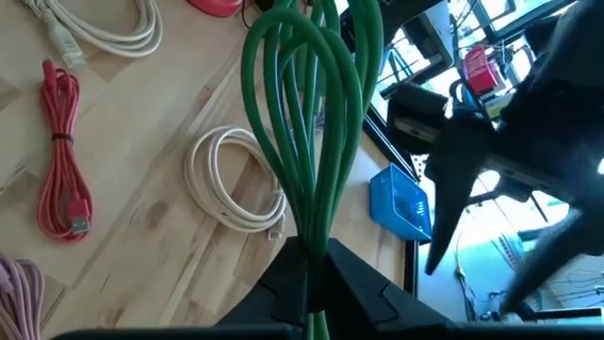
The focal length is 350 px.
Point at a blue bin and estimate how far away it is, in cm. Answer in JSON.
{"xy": [409, 209], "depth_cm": 75.9}
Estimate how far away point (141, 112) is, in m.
0.380
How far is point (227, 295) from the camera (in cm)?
38.6
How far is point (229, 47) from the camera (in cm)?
52.3
